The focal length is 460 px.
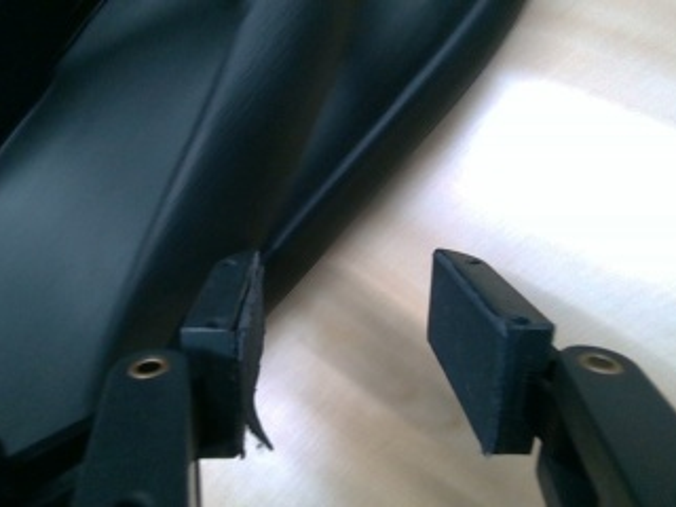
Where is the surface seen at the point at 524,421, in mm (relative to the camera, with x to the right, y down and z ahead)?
(30, 27, 75)

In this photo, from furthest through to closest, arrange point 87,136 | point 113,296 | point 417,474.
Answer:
point 87,136 > point 113,296 > point 417,474

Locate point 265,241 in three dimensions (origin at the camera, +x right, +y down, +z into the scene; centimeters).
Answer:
(-2.1, -0.3, 13.1)

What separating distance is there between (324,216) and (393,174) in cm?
2.6

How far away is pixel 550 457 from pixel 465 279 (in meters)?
0.032

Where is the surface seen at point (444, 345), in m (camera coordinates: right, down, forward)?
(0.022, 0.019, 0.095)

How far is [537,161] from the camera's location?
0.135 metres

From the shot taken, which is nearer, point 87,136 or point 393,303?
point 393,303

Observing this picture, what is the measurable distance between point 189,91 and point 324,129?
0.066 metres

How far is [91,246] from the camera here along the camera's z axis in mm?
158

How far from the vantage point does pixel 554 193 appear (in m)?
0.133

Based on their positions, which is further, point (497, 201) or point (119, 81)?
point (119, 81)

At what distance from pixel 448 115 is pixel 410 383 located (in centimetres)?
7.9

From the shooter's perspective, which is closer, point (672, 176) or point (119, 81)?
point (672, 176)

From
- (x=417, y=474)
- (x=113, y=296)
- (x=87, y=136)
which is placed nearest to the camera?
(x=417, y=474)

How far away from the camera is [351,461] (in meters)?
0.124

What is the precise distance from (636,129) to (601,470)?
4.42 inches

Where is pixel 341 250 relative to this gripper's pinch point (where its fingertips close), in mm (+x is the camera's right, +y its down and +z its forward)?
(-1, -9, 24)

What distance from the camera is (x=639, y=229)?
0.128m

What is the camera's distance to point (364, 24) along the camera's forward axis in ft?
0.429

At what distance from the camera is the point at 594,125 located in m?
0.135

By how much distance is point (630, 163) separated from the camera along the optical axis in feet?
0.432

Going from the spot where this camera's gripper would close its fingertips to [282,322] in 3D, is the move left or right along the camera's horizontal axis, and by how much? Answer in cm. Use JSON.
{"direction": "left", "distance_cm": 1.8}

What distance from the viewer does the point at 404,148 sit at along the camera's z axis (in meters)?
0.132

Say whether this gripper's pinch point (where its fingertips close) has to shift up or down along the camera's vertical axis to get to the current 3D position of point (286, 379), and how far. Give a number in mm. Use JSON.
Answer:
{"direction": "down", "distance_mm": 27}

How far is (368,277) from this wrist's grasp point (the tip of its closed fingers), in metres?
0.023

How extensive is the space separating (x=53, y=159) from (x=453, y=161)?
15.1 centimetres
